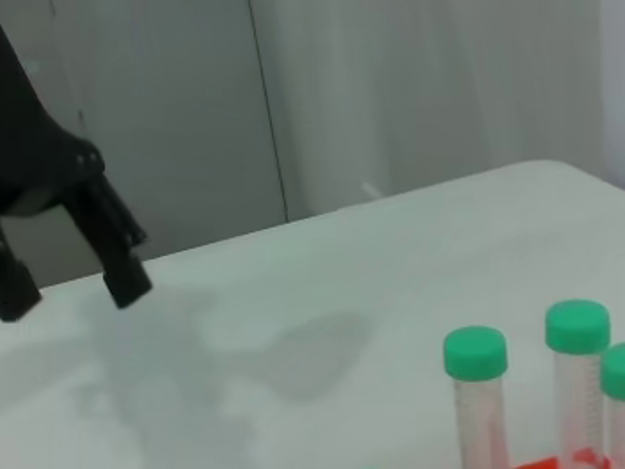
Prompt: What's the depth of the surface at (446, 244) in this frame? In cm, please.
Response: 78.1 cm

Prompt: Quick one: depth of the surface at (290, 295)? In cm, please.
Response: 73.2 cm

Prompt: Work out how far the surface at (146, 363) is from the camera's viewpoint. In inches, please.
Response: 26.2 in

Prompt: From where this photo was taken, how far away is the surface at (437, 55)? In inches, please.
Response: 42.8 in

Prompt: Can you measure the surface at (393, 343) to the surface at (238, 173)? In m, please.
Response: 0.969 m

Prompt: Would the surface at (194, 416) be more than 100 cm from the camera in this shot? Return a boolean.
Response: false

